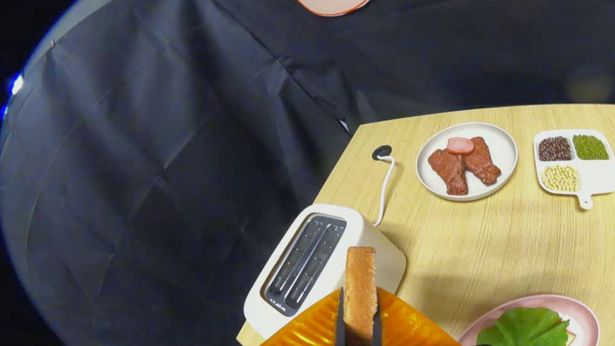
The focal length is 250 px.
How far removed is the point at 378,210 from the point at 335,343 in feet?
1.415

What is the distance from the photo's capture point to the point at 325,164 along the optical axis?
1086mm

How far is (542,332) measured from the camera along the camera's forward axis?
0.412ft

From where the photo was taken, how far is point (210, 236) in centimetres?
86.3

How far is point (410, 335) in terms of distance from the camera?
0.250 ft

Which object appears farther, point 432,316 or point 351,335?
point 432,316

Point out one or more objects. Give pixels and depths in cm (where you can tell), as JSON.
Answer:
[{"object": "pink plate", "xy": [580, 331]}, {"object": "leafy greens", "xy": [525, 340], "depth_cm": 13.4}, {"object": "pale wooden worktop", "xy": [553, 240], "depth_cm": 21.0}, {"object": "orange ridged plate", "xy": [315, 331], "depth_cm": 8.8}, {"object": "white toaster", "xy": [315, 263], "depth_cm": 27.3}]

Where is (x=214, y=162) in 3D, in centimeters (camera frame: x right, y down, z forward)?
(-34.3, -4.7, 88.4)

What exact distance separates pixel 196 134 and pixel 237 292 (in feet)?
2.290

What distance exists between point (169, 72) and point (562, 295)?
46.70 inches

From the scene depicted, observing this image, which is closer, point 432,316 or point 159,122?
point 432,316

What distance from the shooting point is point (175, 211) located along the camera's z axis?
793mm

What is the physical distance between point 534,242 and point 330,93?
910 millimetres

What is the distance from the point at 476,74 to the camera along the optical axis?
0.520 metres

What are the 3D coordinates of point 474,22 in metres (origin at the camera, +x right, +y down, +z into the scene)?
(0.360, -0.431, 0.395)

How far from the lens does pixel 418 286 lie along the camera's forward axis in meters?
0.314

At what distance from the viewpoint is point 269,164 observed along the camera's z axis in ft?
3.350

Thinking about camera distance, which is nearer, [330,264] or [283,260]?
[330,264]
